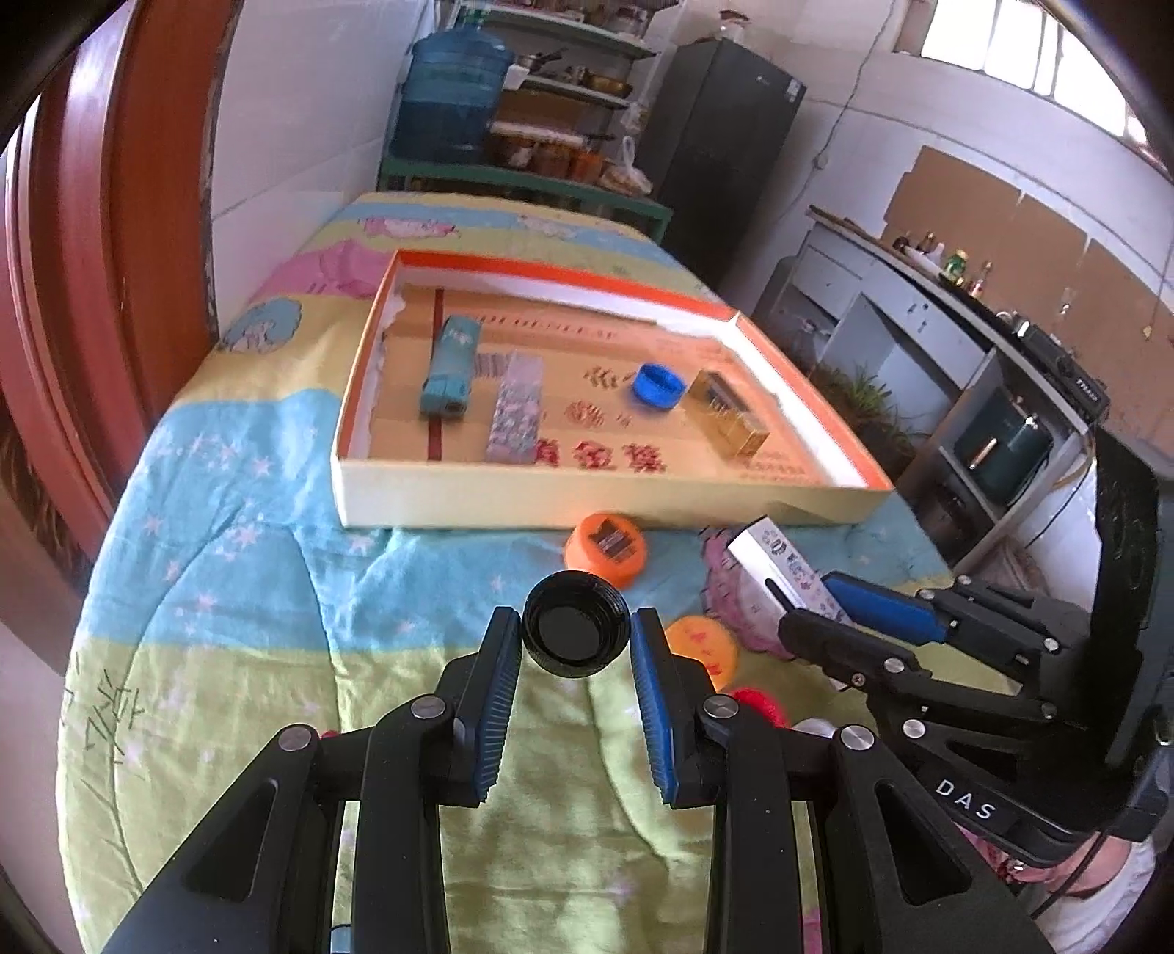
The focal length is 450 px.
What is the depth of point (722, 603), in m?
0.181
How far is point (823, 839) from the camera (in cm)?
5.1
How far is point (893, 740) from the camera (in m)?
0.091
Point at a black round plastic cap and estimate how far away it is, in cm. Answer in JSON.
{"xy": [577, 635], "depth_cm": 12.1}
